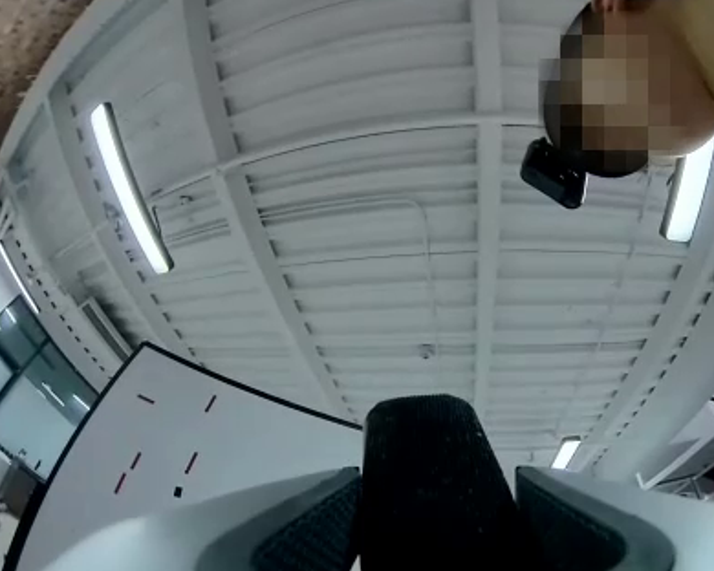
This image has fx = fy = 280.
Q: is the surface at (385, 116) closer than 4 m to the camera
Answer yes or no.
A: yes
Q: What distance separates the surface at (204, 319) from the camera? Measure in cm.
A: 285.1 cm from the camera.
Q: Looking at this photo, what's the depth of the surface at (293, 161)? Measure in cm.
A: The depth is 175.9 cm.
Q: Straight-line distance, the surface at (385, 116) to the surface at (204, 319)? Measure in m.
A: The distance is about 2.518 m.
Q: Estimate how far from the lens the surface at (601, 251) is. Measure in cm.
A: Close to 141.3 cm.
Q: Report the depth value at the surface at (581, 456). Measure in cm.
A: Looks like 256.4 cm.
